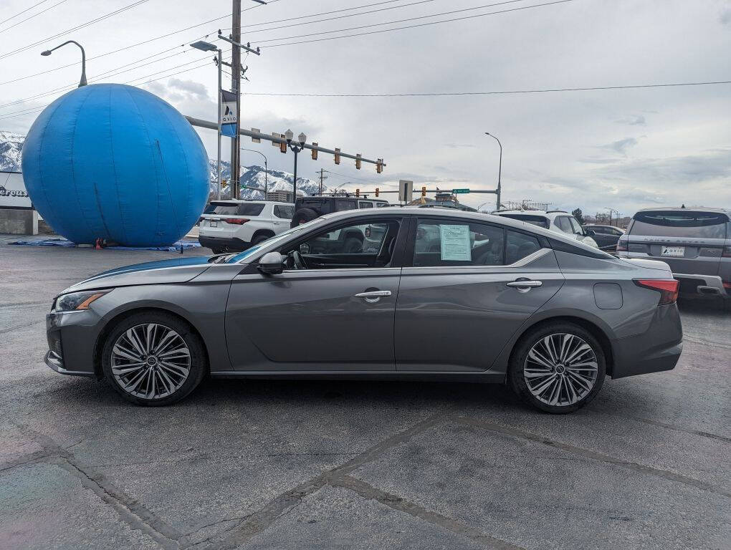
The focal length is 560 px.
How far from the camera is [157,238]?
18.8 m

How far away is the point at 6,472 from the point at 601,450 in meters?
3.61

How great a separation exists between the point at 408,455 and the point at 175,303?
2014 millimetres

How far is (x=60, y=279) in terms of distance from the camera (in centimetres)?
1105

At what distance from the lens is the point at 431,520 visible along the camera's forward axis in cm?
277

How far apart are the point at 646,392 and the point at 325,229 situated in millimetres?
3234

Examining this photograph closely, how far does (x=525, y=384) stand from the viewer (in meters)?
4.28

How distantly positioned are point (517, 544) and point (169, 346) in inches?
110

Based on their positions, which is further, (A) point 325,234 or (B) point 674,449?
(A) point 325,234

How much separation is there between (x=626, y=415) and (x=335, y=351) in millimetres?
2344

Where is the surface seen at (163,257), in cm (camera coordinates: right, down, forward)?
(-593, -52, 1638)

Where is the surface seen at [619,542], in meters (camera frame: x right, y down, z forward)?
(1.20, 1.26, 2.62)

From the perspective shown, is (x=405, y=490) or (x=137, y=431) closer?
(x=405, y=490)

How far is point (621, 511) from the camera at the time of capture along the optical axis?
289 cm

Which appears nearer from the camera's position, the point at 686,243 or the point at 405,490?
the point at 405,490

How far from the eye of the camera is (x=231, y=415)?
13.5 feet

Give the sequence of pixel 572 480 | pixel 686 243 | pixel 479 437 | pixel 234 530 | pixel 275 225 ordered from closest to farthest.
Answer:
1. pixel 234 530
2. pixel 572 480
3. pixel 479 437
4. pixel 686 243
5. pixel 275 225

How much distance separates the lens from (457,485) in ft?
10.3

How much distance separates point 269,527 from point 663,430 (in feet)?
9.75

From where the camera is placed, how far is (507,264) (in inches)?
172

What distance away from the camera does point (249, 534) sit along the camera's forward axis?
2604 millimetres

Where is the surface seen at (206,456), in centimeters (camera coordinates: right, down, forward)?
(-98, 112, 342)

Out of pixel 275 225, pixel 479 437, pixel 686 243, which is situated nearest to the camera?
pixel 479 437
